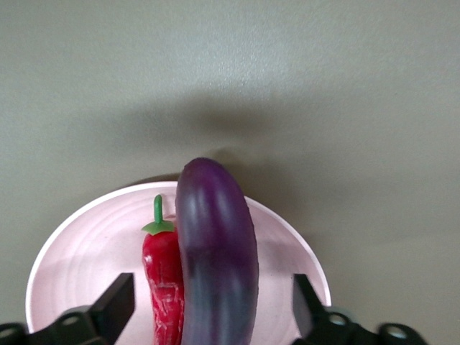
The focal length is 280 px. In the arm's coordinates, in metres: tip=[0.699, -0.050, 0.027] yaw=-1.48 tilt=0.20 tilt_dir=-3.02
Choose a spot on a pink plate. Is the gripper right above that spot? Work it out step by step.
Pink plate: pixel (86, 251)
Going straight down, the gripper lands at: (214, 280)
Error right in the image ≈ -0.086 m
Error up in the image ≈ 0.009 m
Image right, in the arm's axes = (cos(yaw), sin(yaw)) = (cos(-1.48), sin(-1.48)) = (0.091, -0.996)
Image up, in the arm's axes = (-sin(yaw), cos(yaw)) = (0.996, 0.091)
Move = error right * image right + error up * image up = -0.086 * (0.091, -0.996) + 0.009 * (0.996, 0.091) = (0.001, 0.086) m
Target = tip + move = (0.699, -0.050) + (0.001, 0.086) = (0.700, 0.036) m
Distance to move = sqrt(0.001^2 + 0.086^2) = 0.086 m
Lined up (within 0.02 m)? 0.086 >= 0.02, so no
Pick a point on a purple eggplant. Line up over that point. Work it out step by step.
Purple eggplant: pixel (215, 251)
Going straight down, the gripper lands at: (214, 280)
Error right in the image ≈ 0.004 m
Error up in the image ≈ 0.042 m
Image right, in the arm's axes = (cos(yaw), sin(yaw)) = (cos(-1.48), sin(-1.48)) = (0.091, -0.996)
Image up, in the arm's axes = (-sin(yaw), cos(yaw)) = (0.996, 0.091)
Move = error right * image right + error up * image up = 0.004 * (0.091, -0.996) + 0.042 * (0.996, 0.091) = (0.042, 0.000) m
Target = tip + move = (0.699, -0.050) + (0.042, 0.000) = (0.741, -0.050) m
Distance to move = sqrt(0.042^2 + 0.000^2) = 0.042 m
Lined up already (within 0.02 m)? 0.042 >= 0.02, so no
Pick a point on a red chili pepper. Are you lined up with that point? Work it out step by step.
Red chili pepper: pixel (164, 280)
Going straight down, the gripper lands at: (214, 280)
Error right in the image ≈ -0.029 m
Error up in the image ≈ 0.006 m
Image right, in the arm's axes = (cos(yaw), sin(yaw)) = (cos(-1.48), sin(-1.48)) = (0.091, -0.996)
Image up, in the arm's axes = (-sin(yaw), cos(yaw)) = (0.996, 0.091)
Move = error right * image right + error up * image up = -0.029 * (0.091, -0.996) + 0.006 * (0.996, 0.091) = (0.003, 0.029) m
Target = tip + move = (0.699, -0.050) + (0.003, 0.029) = (0.702, -0.021) m
Distance to move = sqrt(0.003^2 + 0.029^2) = 0.029 m
Lined up (within 0.02 m)? 0.029 >= 0.02, so no
